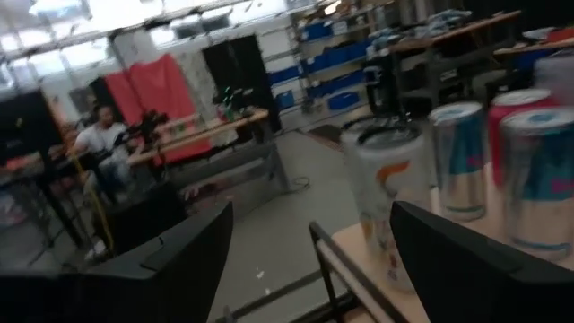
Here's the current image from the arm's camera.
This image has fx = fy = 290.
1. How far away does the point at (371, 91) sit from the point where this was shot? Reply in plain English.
Roughly 4.06 m.
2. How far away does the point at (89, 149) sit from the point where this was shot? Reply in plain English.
Roughly 2.50 m.
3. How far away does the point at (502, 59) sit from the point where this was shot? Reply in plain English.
Roughly 2.77 m.
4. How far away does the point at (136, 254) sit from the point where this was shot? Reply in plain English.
Roughly 0.06 m.
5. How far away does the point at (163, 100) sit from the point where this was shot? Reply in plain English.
Roughly 3.76 m.
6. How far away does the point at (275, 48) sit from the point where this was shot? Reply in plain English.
Roughly 5.11 m.
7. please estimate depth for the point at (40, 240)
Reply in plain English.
Roughly 3.14 m.
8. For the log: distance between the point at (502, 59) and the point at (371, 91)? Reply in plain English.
Looks like 1.58 m.
